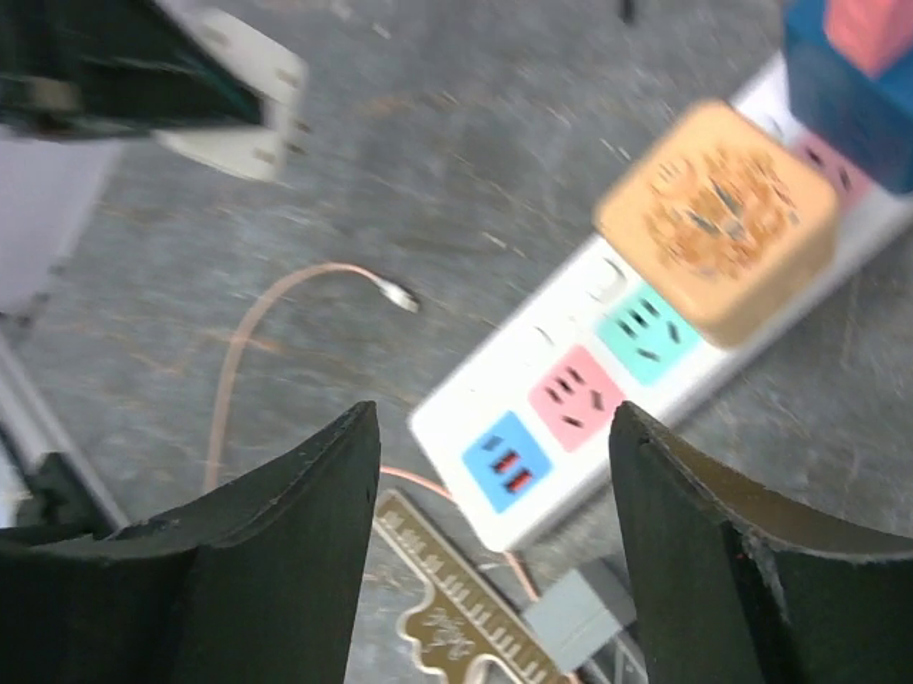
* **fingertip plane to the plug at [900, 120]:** 77 millimeters
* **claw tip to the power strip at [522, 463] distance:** 121 millimeters
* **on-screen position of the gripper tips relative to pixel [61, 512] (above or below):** above
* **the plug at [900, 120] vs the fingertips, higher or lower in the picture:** higher
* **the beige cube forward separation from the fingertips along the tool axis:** 67 millimeters
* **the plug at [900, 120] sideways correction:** right: 115 millimeters
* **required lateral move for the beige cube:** right
